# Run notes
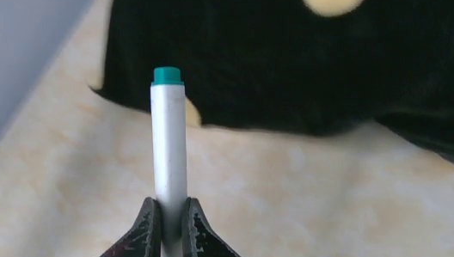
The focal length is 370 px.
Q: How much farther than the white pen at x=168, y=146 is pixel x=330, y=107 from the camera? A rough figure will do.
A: 0.14 m
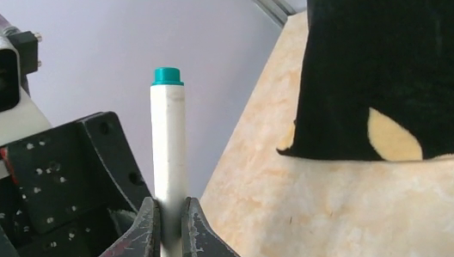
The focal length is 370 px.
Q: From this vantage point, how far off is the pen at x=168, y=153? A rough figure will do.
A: 0.13 m
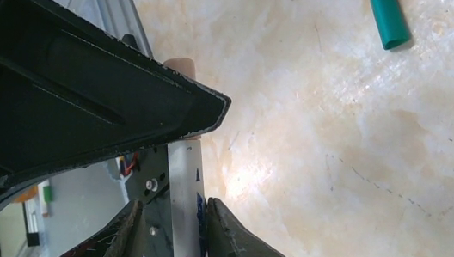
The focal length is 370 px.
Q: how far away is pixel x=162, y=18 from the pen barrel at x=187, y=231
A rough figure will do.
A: 0.32 m
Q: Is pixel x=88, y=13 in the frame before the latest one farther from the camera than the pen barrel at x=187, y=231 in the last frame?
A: yes
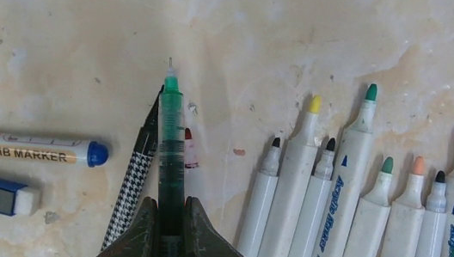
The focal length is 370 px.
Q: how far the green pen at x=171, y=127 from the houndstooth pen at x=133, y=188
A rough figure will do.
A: 0.05 m
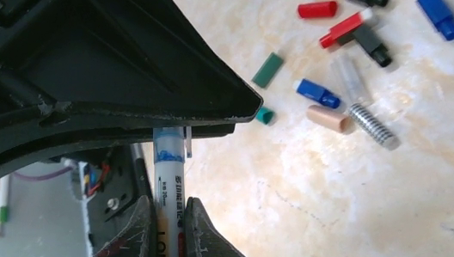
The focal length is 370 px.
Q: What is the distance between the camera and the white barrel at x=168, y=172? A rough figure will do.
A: 0.13 m
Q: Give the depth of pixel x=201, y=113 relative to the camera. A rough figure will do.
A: 0.14 m
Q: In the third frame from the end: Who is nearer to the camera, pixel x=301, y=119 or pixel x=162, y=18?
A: pixel x=301, y=119
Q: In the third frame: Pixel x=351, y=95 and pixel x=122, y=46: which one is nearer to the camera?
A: pixel x=122, y=46
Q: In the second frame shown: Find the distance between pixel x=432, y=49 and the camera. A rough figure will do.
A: 0.30 m
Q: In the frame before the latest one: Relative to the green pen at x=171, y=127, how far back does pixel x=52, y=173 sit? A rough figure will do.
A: 0.04 m
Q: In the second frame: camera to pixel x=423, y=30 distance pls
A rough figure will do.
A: 0.30 m
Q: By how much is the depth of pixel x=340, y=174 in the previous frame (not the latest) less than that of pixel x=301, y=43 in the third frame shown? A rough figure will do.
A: 0.11 m
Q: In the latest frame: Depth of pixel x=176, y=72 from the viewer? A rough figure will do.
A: 0.14 m
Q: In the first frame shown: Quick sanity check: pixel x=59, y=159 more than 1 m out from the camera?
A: no
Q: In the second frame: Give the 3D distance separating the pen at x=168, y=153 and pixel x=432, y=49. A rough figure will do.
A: 0.25 m
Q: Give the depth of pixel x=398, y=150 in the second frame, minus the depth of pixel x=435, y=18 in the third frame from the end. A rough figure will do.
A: 0.18 m
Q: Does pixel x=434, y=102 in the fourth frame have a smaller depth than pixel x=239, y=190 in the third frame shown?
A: yes
